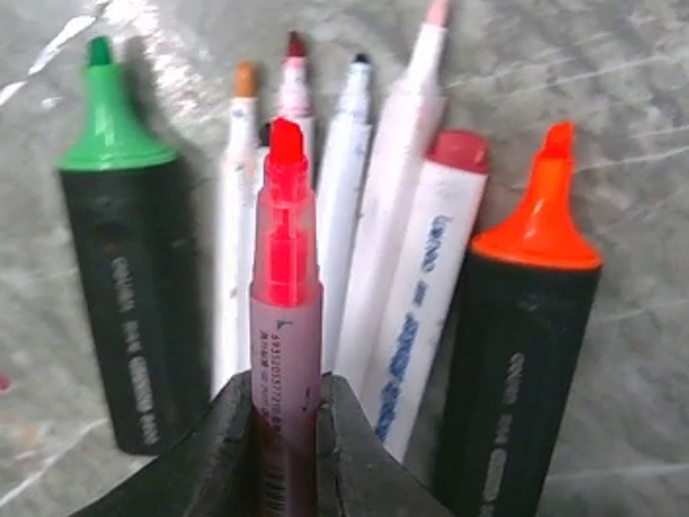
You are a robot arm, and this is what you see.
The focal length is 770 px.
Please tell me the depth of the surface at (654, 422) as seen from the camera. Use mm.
179 millimeters
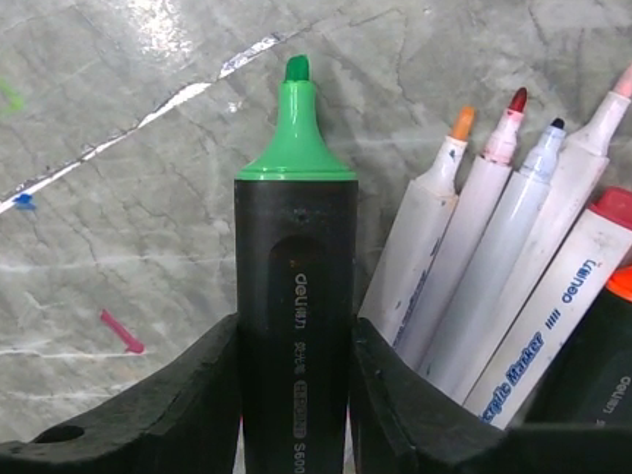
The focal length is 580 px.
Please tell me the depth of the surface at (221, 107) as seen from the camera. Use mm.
142 millimeters
